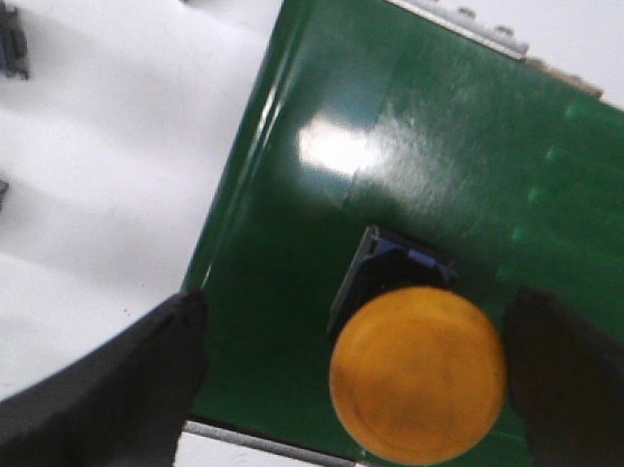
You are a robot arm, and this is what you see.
Input: Please work out how wide the yellow button at <418, 366> is. In millimetres, please. Roughly is fine.
Output: 39
Input: What depth would a depth sensor at the camera report for the yellow button at <418, 366>, in millimetres? Roughly is fine.
Output: 120
